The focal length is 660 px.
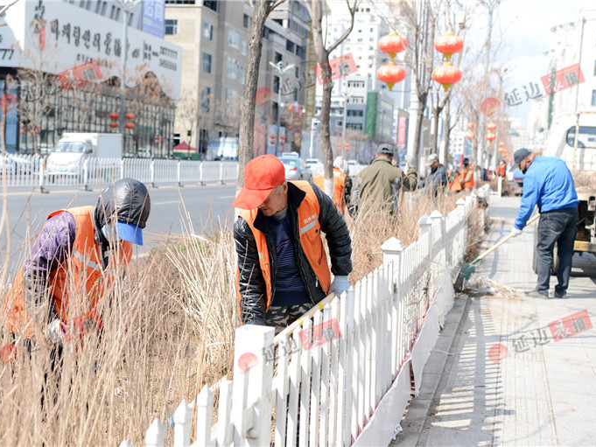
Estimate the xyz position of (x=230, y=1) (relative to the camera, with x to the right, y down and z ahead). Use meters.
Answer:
(-7.53, -24.82, 74.16)

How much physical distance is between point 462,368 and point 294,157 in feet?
123

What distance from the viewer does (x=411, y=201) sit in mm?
9357

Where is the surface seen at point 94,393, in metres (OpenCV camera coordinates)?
(-0.67, 0.56, 2.18)

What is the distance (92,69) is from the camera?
41.2 m

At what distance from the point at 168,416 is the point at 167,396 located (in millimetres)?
71

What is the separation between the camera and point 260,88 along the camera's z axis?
244 feet

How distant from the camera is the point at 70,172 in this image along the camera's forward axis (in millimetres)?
21694

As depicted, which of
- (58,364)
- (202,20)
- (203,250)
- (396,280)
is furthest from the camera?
(202,20)

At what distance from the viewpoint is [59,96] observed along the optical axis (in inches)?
1645

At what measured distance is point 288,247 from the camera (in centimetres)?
358

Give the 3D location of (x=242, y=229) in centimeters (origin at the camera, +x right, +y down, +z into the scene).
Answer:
(-29, 3, 344)

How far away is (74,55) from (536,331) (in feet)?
126

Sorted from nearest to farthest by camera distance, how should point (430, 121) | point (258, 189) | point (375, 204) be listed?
point (258, 189)
point (375, 204)
point (430, 121)

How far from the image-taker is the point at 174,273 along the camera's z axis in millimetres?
5485

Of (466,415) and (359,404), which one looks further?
(466,415)

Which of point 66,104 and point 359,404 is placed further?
point 66,104

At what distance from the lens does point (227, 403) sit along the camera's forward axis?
1.89 m

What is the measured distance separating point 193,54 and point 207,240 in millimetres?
67977

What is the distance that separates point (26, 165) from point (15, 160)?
411 mm

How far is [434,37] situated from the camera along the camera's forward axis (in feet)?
55.6

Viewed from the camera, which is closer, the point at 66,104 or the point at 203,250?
the point at 203,250

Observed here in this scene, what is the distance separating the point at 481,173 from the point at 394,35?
97.2 feet
